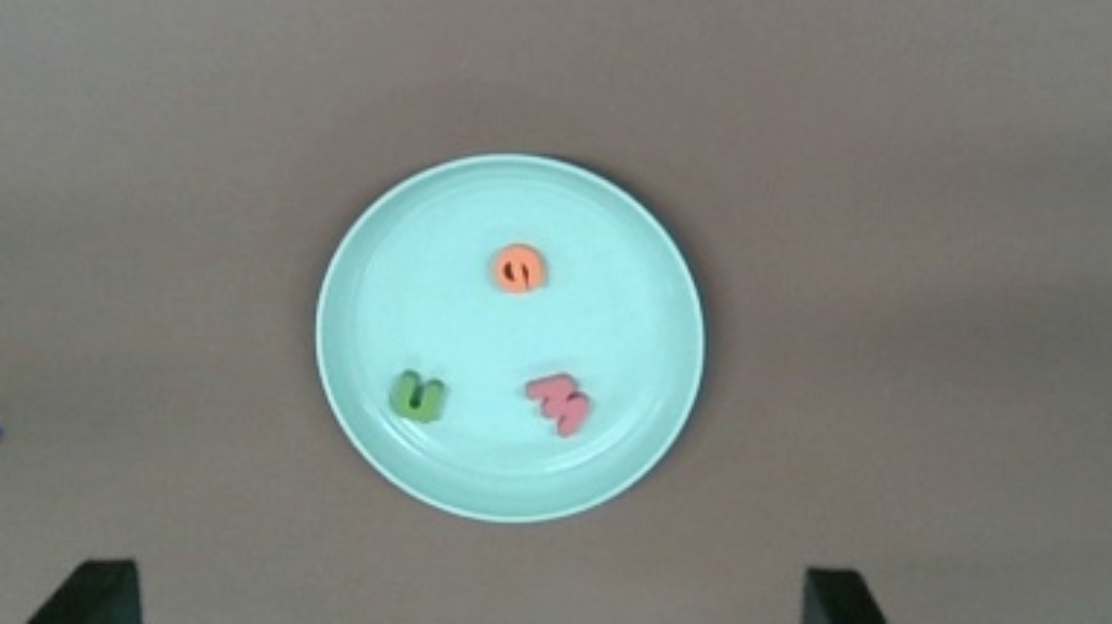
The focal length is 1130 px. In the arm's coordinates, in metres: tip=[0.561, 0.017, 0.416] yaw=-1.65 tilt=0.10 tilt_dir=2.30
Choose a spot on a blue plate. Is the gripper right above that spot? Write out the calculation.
Blue plate: pixel (416, 303)
Spot straight below the gripper: (584, 146)
Offset right in the picture ≈ -0.089 m
Offset up in the picture ≈ -0.083 m
Picture right, in the arm's axes = (cos(yaw), sin(yaw)) = (cos(-1.65), sin(-1.65)) = (-0.079, -0.997)
Picture up, in the arm's axes = (-sin(yaw), cos(yaw)) = (0.997, -0.079)
Move = offset right × picture right + offset up × picture up = -0.089 × (-0.079, -0.997) + (-0.083) × (0.997, -0.079) = (-0.076, 0.095) m
Goal = tip + move = (0.561, 0.017) + (-0.076, 0.095) = (0.485, 0.112) m
Length of the move = √((-0.076)² + 0.095²) = 0.122 m
Lined up (within 0.02 m)? 0.122 ≥ 0.02, so no
